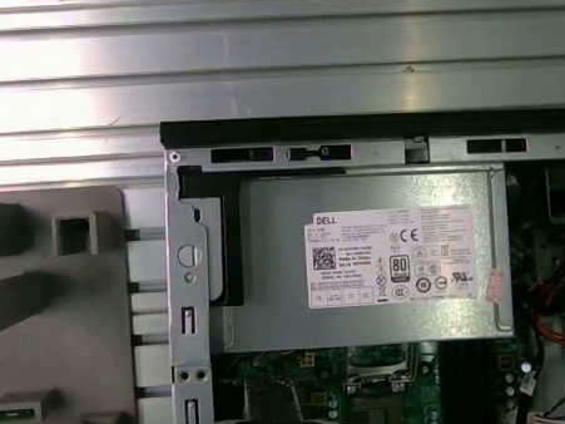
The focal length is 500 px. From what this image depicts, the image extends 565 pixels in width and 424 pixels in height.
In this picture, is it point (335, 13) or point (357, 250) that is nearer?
point (357, 250)

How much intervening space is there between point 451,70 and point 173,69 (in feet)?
0.71

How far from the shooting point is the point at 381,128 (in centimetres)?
21.7

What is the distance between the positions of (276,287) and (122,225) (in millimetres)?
187

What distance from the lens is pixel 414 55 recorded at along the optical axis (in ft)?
1.29

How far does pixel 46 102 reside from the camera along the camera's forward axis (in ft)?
1.19

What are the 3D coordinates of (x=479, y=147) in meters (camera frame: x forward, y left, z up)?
(0.222, -0.085, 0.028)

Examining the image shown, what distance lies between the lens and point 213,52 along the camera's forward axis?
377 mm

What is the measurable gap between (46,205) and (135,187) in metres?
0.07

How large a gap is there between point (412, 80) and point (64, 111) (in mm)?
271

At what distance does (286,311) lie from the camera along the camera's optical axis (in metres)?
0.22

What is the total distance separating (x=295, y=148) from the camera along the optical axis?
0.698 feet

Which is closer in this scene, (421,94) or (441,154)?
(441,154)

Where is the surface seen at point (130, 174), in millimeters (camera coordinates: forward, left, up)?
(369, 116, 28)

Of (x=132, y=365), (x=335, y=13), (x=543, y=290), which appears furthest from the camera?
(x=335, y=13)

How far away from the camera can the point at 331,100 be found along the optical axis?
38.6cm

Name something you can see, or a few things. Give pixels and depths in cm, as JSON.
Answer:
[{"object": "open case", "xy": [340, 133], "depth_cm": 21.5}, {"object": "grey fixture", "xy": [90, 315], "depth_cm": 35.9}]

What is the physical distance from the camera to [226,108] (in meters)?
0.38
